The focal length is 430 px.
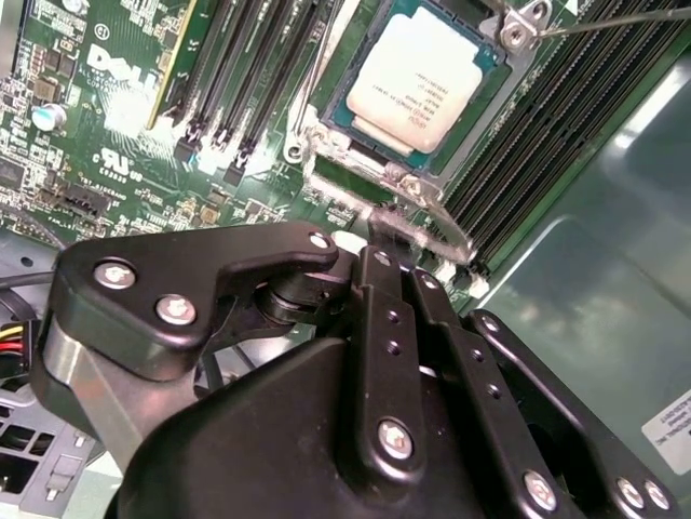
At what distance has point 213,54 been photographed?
15.8 centimetres

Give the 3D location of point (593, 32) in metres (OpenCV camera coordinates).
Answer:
(0.097, -0.087, 0.164)

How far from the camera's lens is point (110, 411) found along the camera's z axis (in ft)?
0.21

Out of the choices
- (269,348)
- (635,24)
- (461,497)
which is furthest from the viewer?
(269,348)

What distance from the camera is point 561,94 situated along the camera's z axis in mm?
176

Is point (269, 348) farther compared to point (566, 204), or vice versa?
point (269, 348)

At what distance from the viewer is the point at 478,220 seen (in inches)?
7.97

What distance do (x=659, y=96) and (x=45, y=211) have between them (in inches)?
10.65

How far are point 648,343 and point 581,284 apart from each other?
38mm

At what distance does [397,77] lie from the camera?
0.532 ft

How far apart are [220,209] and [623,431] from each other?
0.17 m

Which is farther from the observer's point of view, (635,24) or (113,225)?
(113,225)

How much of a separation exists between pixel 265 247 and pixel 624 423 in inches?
5.01

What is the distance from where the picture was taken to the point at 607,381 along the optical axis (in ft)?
0.48

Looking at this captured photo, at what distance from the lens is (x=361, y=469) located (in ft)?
0.19

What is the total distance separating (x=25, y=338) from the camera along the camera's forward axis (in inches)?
7.18

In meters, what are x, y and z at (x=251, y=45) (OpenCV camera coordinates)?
(-0.035, -0.079, 0.158)

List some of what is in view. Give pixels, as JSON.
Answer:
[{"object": "cpu cover", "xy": [423, 221]}]
